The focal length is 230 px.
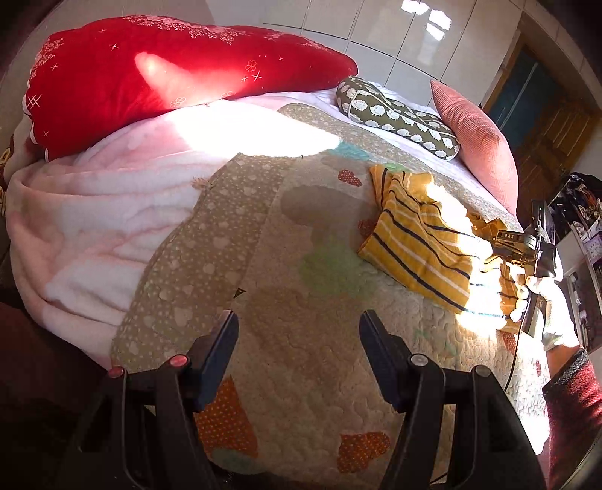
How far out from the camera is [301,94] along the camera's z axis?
0.537 metres

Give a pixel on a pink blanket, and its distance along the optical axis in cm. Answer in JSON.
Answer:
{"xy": [113, 207], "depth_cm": 23.8}

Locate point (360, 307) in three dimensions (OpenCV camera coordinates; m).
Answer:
(0.069, 0.061, 0.251)

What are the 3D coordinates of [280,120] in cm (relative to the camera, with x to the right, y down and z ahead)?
(-3.9, -28.3, 43.4)

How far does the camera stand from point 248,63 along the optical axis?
39.8 centimetres

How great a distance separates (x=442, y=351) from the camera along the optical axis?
0.236 m

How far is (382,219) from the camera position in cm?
27.9

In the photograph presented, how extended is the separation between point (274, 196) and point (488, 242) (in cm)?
38.1

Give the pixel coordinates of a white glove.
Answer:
(557, 311)

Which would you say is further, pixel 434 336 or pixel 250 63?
pixel 250 63

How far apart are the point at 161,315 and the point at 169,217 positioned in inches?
5.20

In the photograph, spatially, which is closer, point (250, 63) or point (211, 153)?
point (211, 153)

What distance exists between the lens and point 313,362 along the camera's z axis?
0.643 ft

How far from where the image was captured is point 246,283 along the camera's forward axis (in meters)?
0.228

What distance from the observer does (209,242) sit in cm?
24.6

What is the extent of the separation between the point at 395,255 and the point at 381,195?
13.1 centimetres

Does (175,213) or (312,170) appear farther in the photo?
(312,170)

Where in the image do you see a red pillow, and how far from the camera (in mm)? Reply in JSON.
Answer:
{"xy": [169, 75], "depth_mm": 304}

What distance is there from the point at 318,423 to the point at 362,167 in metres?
0.419

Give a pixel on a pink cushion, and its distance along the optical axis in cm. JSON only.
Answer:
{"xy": [477, 140], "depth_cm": 43.2}

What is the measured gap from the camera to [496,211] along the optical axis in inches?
20.21

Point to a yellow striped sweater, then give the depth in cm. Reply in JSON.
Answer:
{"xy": [417, 241], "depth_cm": 26.6}

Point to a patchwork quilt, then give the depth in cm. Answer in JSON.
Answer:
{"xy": [301, 302], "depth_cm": 23.4}
